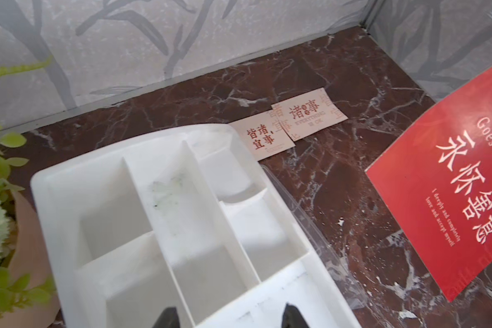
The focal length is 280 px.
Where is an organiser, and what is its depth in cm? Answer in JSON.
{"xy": [170, 225], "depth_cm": 24.5}
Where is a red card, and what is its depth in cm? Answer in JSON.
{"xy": [443, 175], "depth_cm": 16.5}
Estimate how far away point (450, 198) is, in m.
0.173
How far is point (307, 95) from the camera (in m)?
0.628
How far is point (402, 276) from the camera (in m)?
0.463
